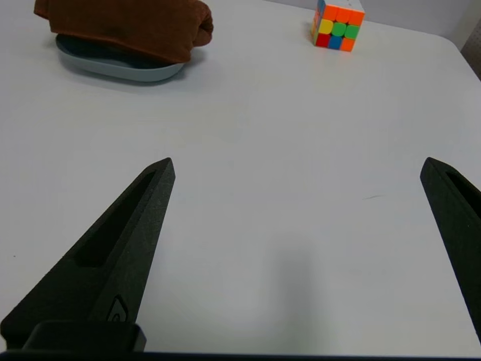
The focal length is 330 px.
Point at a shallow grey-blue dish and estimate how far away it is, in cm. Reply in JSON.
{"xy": [97, 58], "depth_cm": 33.9}
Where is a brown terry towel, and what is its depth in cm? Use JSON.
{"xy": [156, 28], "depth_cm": 31.7}
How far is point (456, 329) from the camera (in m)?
0.214
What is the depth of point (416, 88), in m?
0.426
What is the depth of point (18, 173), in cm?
24.1
